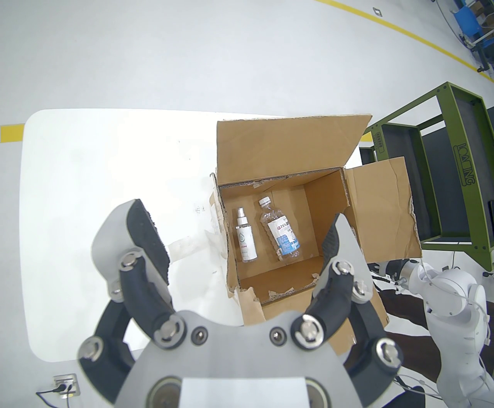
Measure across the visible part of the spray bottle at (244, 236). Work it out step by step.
Actual size: about 14.0 cm
Edge pixels: (239, 207), (250, 261)
Size in pixels = sqrt((250 - 239)^2 + (261 - 207)^2) = 55 px
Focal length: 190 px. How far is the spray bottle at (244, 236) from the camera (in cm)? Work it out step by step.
Depth = focal length * actual size / size in pixels = 190 * 14.0 / 55 = 48.4 cm
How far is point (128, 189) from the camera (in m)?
0.448
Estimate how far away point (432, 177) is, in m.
1.038
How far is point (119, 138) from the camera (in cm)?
45.6
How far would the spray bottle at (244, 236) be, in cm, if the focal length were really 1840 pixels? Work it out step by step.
Depth = focal length * actual size / size in pixels = 1840 * 14.0 / 55 = 468.4 cm
